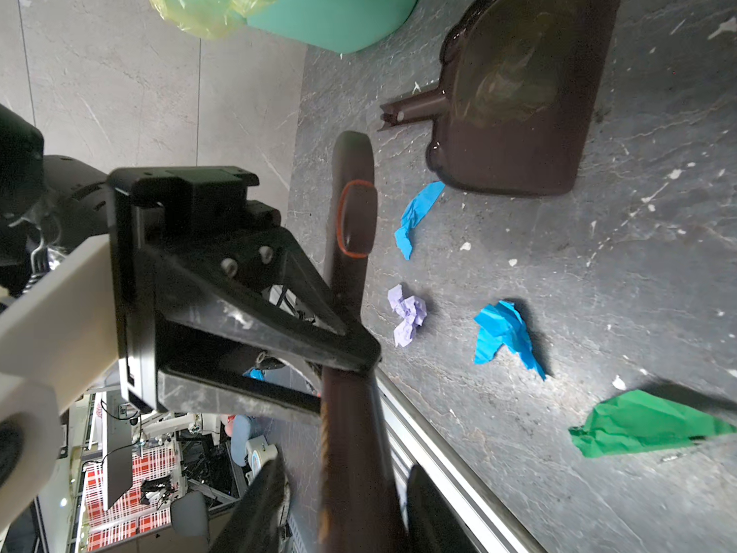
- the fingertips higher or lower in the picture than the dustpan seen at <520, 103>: lower
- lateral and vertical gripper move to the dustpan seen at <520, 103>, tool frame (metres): right by 0.155 and up by 0.092
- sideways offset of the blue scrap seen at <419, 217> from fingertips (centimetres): right by 9.3
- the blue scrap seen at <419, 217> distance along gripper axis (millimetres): 316
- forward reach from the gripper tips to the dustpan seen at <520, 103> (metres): 0.253
